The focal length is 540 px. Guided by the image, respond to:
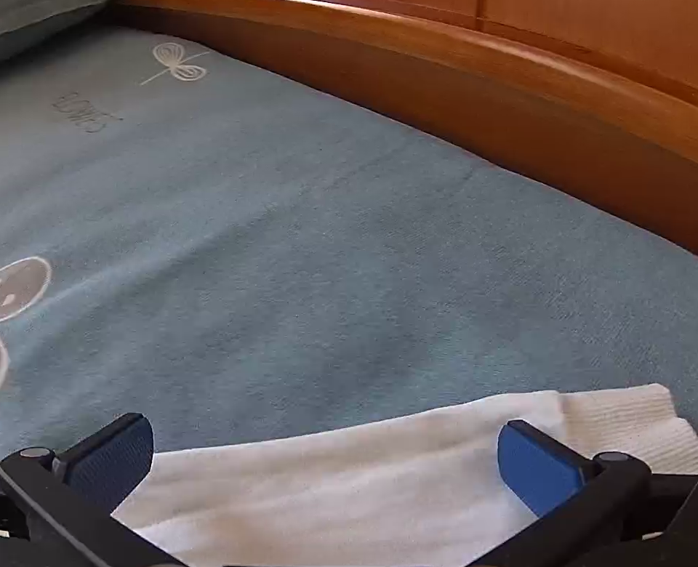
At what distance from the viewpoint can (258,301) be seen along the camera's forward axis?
0.694ft

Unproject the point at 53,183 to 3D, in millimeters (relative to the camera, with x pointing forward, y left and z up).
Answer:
(307, 189, 65)

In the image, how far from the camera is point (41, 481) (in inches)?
2.95

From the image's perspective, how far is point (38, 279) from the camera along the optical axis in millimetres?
235

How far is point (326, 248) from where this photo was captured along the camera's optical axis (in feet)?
0.773

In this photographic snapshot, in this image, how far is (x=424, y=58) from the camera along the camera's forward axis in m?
0.295

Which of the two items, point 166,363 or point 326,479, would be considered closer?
point 326,479

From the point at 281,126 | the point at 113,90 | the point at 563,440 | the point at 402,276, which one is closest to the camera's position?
the point at 563,440

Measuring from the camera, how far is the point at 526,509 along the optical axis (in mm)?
129

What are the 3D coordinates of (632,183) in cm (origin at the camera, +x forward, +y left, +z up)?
(24.1, -14.2, 5.0)

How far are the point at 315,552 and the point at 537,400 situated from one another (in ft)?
0.259

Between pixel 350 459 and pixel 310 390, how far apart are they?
3.6 cm

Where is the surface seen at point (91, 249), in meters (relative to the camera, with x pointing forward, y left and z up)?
(0.249, 0.128, 0.017)

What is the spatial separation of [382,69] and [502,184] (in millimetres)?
123

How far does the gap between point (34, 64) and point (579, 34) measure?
576 millimetres

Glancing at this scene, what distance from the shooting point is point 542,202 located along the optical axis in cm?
26.1

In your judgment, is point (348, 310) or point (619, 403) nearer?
point (619, 403)

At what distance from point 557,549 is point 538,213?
0.699 ft

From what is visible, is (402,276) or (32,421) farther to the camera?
(402,276)

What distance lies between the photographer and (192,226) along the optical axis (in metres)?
0.254

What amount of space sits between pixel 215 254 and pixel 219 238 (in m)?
0.012

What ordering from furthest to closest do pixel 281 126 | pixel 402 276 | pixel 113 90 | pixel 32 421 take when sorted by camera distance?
pixel 113 90 → pixel 281 126 → pixel 402 276 → pixel 32 421

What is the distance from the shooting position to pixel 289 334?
19.7 cm
